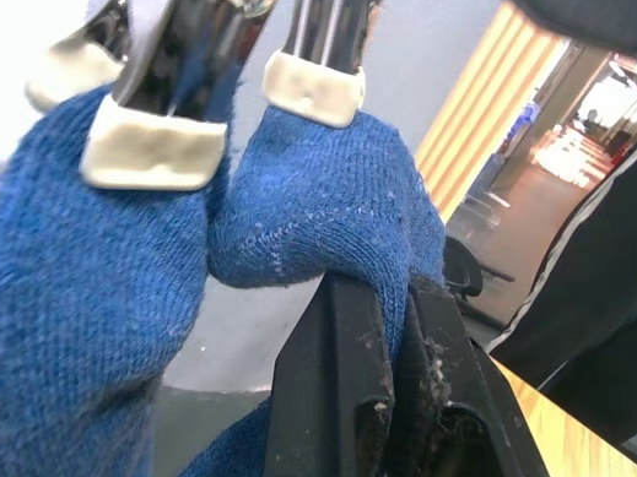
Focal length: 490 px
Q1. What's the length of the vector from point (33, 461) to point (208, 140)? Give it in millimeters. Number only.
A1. 54

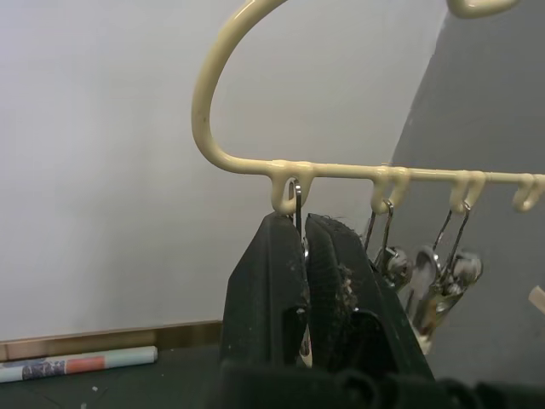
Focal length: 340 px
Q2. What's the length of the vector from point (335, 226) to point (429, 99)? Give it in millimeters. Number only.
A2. 817

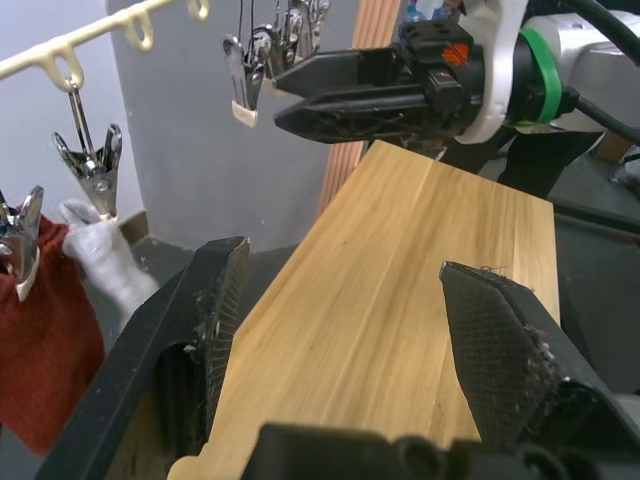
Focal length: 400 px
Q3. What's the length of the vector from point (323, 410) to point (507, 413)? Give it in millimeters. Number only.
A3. 253

